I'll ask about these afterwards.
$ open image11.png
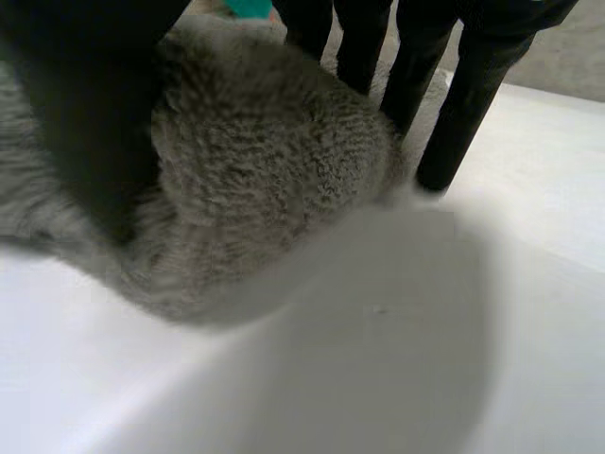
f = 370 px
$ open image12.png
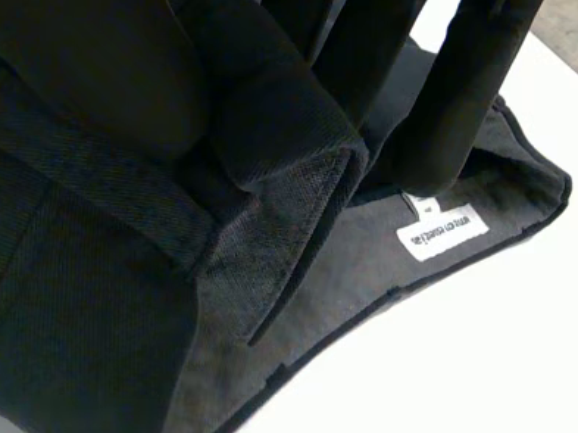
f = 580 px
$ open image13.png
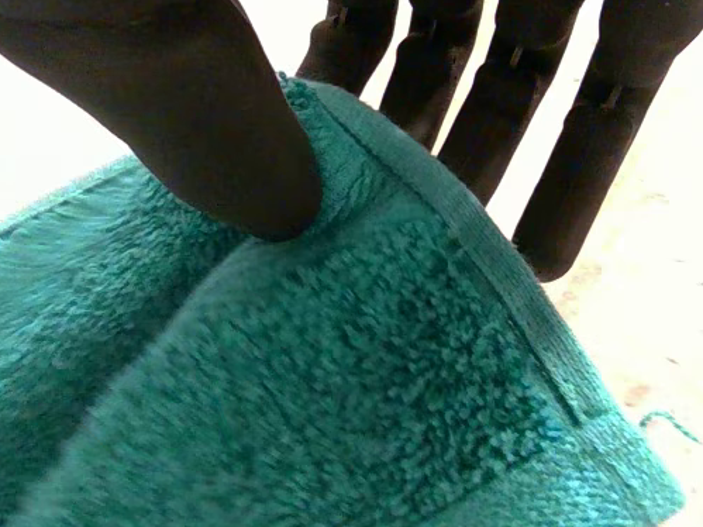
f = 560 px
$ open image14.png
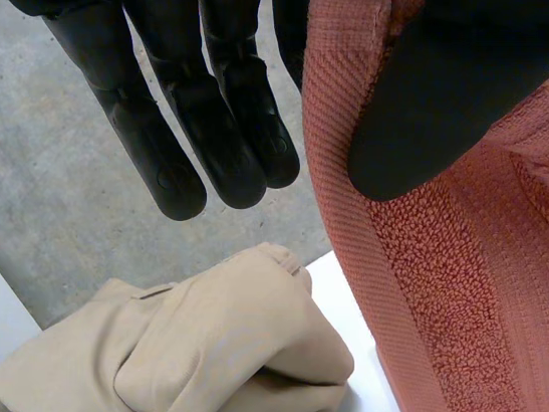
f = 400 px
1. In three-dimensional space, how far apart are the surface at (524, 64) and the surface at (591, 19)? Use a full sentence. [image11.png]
Between the surface at (524, 64) and the surface at (591, 19), the distance is 8.9 cm.
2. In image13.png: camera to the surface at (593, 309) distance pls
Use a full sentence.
The z-distance from the camera to the surface at (593, 309) is 68.5 cm.
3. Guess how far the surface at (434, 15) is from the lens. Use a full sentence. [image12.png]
From the look of it, the surface at (434, 15) is 50.3 cm from the camera.
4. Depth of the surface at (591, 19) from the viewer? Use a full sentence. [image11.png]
Looking through the camera, the surface at (591, 19) is about 50.6 cm away.
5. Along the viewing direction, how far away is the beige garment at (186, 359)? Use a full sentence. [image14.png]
The estimated depth of the beige garment at (186, 359) from the camera is 22.4 cm.
